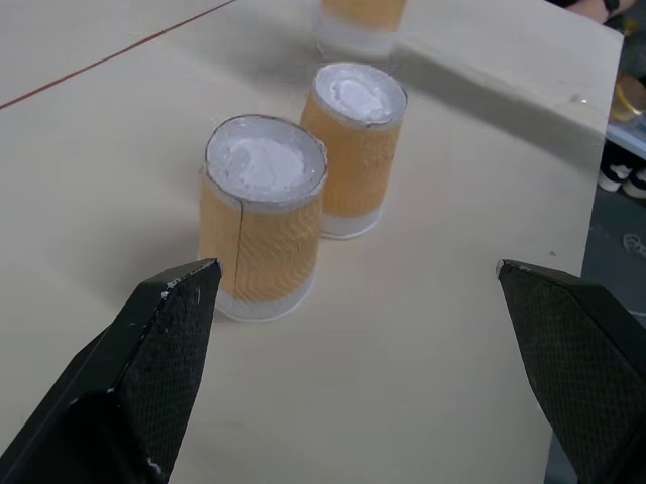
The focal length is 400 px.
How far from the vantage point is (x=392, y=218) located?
271mm

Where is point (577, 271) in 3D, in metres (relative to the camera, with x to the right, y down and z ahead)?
(0.180, 0.021, 0.279)

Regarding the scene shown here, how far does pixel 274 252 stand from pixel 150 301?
0.108 metres

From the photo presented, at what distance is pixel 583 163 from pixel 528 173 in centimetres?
7.1

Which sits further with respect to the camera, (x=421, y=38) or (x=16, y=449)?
(x=421, y=38)

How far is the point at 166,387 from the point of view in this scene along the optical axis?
68mm

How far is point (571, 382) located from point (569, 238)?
266 mm

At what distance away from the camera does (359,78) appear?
0.219 meters

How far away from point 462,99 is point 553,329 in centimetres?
34.9

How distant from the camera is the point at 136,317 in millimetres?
68

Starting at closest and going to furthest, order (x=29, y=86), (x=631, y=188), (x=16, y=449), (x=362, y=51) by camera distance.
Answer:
(x=16, y=449) → (x=29, y=86) → (x=362, y=51) → (x=631, y=188)

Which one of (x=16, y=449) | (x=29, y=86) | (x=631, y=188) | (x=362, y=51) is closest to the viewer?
(x=16, y=449)

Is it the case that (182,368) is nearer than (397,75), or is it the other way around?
(182,368)

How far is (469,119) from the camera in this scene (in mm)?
363

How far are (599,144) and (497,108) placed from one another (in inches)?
4.19

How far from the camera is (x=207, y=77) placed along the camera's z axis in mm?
317

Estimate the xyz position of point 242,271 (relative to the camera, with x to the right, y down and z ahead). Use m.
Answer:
(-0.037, 0.013, 0.183)

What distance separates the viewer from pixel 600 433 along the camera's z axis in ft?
0.216

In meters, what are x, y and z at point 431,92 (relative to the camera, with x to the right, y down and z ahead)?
(0.102, -0.141, 0.374)

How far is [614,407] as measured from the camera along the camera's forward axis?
0.207 ft

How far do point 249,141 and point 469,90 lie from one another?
302mm

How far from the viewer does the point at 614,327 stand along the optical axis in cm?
6.6

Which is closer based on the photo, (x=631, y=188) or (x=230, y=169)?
(x=230, y=169)
